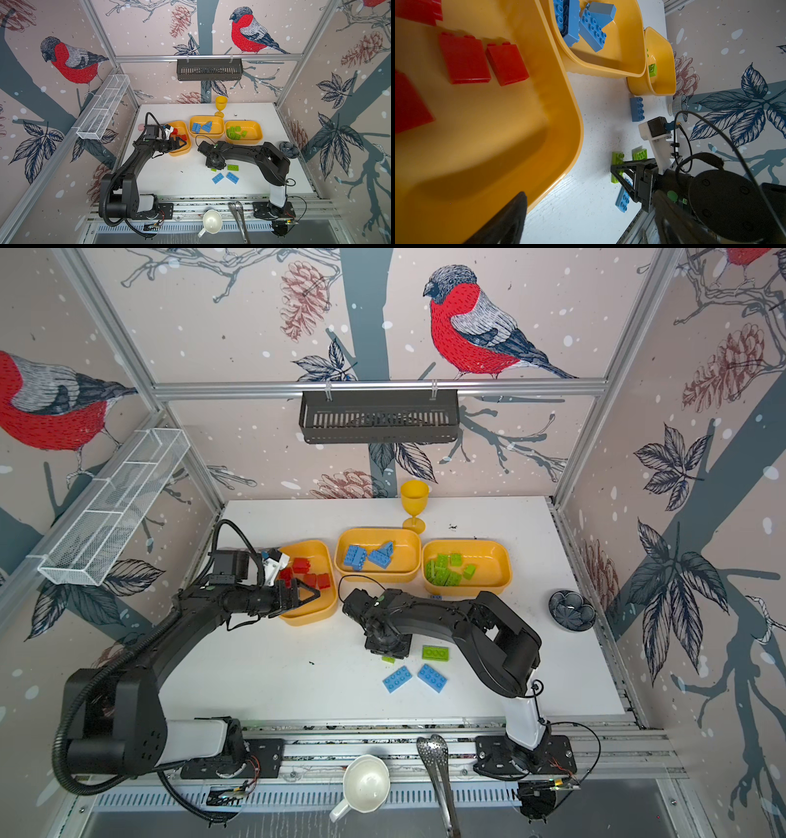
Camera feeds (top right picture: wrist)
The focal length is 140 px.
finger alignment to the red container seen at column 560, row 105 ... 0.036 m left and 0.023 m up.
